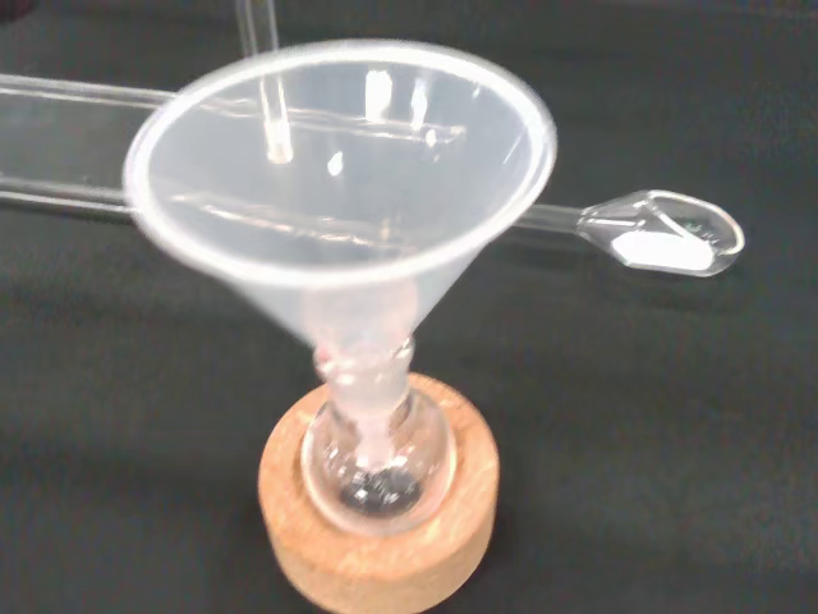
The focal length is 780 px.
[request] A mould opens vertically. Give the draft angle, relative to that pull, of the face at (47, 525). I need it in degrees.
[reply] 90
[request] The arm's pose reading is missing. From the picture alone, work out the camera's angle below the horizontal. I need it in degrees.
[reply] 46
